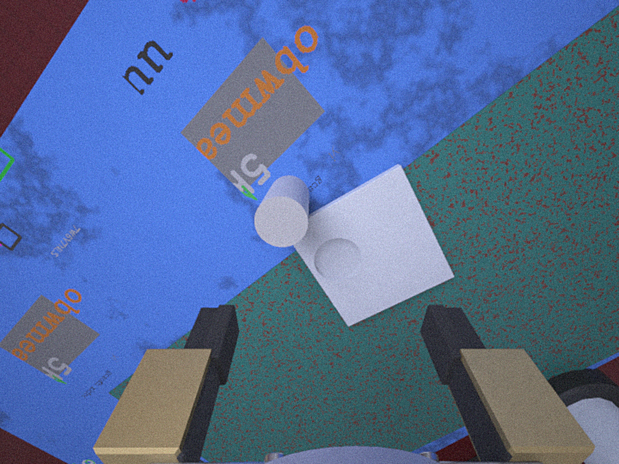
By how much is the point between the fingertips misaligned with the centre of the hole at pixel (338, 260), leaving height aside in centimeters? 3.5
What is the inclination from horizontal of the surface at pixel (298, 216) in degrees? 0
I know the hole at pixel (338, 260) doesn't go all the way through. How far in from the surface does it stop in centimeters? 0.6
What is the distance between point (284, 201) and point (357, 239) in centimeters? 9.2
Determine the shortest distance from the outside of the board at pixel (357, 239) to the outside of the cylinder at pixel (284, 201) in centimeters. 0.6
